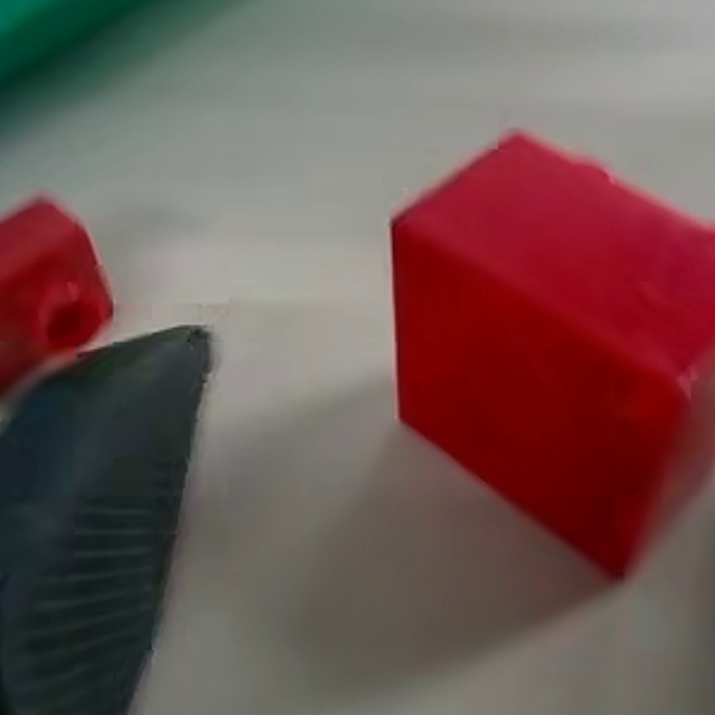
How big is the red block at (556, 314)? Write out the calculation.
True size ~ 3.8 cm
Edges: (468, 471), (629, 186)
Apparent size = sqrt((629 - 468)**2 + (471 - 186)**2) = 327 px
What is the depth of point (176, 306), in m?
0.13
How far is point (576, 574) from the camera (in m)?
0.10
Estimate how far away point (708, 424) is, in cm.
9.5
